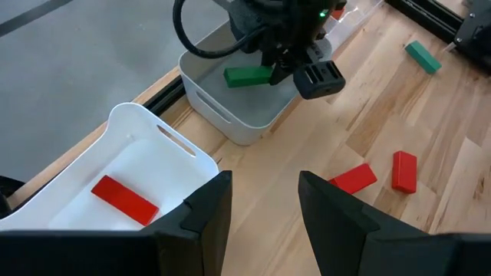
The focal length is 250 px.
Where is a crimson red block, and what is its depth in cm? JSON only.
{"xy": [358, 177], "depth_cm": 33.8}
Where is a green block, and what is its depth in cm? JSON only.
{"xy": [420, 54], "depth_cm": 48.5}
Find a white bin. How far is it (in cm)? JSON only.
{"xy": [133, 154], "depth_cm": 32.2}
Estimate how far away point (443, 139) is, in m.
0.43
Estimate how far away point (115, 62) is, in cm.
133.4
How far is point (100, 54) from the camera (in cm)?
133.6
